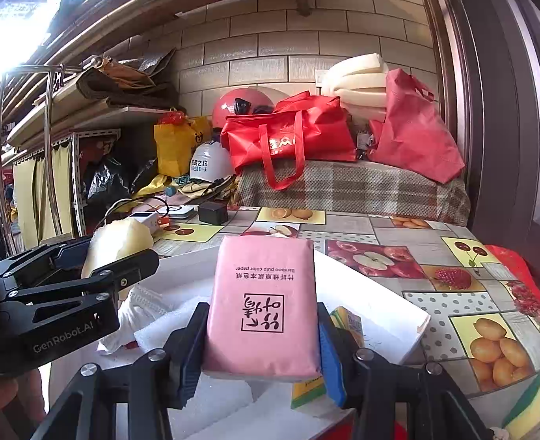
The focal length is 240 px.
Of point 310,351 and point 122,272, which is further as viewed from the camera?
point 122,272

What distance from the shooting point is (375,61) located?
584mm

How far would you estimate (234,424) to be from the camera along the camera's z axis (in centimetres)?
12.2

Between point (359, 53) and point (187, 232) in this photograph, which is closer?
point (187, 232)

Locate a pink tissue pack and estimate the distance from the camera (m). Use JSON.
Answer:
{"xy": [263, 301], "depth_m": 0.100}

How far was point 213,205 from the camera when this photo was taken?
1.800 feet

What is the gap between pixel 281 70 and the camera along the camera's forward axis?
92.9 cm

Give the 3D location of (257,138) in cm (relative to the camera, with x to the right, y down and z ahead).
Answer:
(-3.7, -24.6, 70.2)

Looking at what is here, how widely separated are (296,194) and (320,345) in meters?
0.65

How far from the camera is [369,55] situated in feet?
1.92

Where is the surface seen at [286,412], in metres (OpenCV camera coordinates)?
(0.013, 0.135, 0.132)

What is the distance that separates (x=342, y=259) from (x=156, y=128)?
807 millimetres

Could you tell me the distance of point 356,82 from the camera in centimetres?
65.0

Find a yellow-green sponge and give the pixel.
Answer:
(530, 407)

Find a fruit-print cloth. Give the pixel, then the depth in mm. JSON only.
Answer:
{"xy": [460, 293], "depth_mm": 256}

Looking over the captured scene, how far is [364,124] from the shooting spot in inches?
30.64

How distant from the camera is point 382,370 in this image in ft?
0.20

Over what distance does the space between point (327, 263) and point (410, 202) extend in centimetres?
46.9

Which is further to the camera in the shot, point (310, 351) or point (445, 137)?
point (445, 137)

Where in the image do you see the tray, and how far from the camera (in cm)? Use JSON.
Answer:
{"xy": [374, 293], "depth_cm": 22.8}

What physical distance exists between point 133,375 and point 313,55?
1.15 meters
